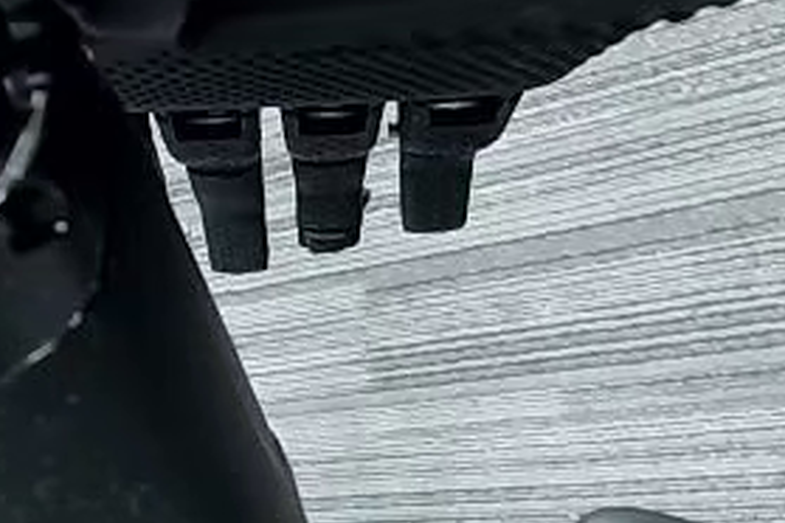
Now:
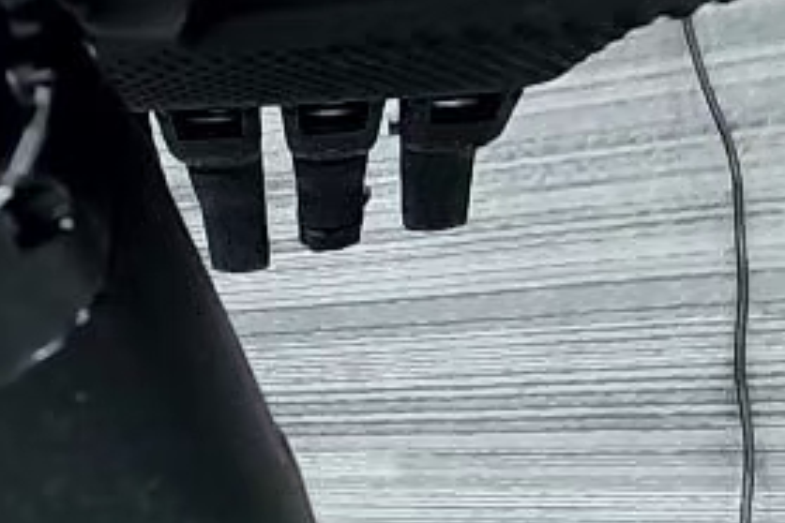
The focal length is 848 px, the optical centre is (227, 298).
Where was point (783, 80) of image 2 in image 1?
out of view
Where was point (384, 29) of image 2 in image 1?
on the gripper
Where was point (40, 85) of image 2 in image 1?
on the gripper
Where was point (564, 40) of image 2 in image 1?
on the gripper
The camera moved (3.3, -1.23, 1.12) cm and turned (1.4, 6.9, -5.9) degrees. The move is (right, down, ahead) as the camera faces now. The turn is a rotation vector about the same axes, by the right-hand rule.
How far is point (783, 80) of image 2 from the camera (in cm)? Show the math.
Match in image 1: out of view, so can't triangulate
Depth ≈ 58.9 cm
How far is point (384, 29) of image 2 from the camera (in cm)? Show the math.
Match in image 1: it moves with the camera, so can't triangulate
Depth ≈ 6.8 cm
